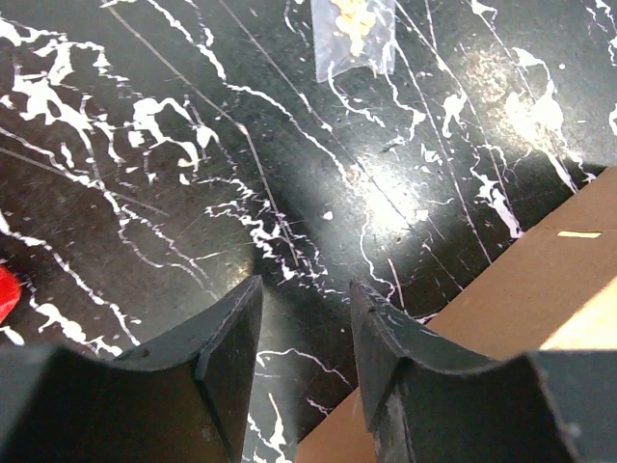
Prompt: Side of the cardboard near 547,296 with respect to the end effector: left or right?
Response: right

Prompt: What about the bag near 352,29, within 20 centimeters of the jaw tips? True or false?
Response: true

